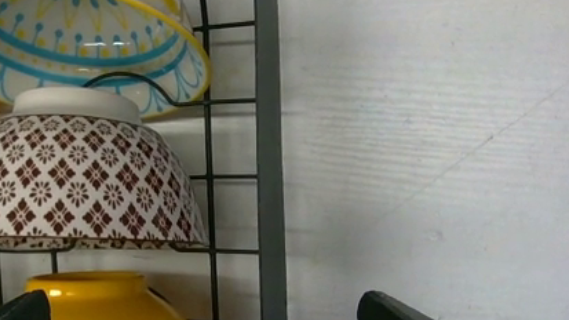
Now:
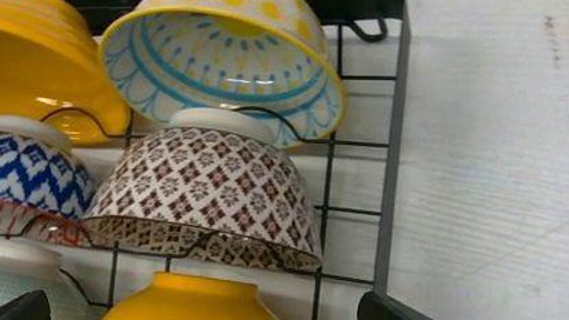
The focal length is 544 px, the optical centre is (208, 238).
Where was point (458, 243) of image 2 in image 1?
[355, 194]
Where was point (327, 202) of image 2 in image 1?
[210, 170]
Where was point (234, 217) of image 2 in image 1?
[86, 218]
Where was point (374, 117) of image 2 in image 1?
[250, 68]
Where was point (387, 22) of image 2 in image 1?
out of view
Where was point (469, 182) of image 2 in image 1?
[359, 127]
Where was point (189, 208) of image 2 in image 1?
[31, 216]
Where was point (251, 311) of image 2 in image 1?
[134, 310]
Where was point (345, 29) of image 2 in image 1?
out of view
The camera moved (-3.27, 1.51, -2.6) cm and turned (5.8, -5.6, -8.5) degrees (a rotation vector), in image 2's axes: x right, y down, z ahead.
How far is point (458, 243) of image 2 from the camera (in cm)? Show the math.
Match in image 1: (355, 194)
Lens distortion: small
Without the rotation = (355, 194) rotated by (-5.8, 5.6, 8.5) degrees = (414, 275)
Parallax in x = 414 - 458 = -44 px
Pixels from centre = 414 - 208 = 206 px
Depth = (focal length * move right - pixels from centre * move ahead) / parallax = (544 * (-3.27) - 206 * (-2.6)) / (-44) = (-1778.88 - (-535.6)) / (-44) = -1243.28 / (-44) = 28.3 cm
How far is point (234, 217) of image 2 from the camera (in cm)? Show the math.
Match in image 1: (86, 218)
Lens distortion: small
Without the rotation = (86, 218) rotated by (-5.8, 5.6, 8.5) degrees = (141, 259)
Parallax in x = 141 - 234 = -93 px
Pixels from centre = 141 - 208 = -67 px
Depth = (focal length * move right - pixels from centre * move ahead) / parallax = (544 * (-3.27) - (-67) * (-2.6)) / (-93) = (-1778.88 - 174.2) / (-93) = -1953.08 / (-93) = 21.0 cm
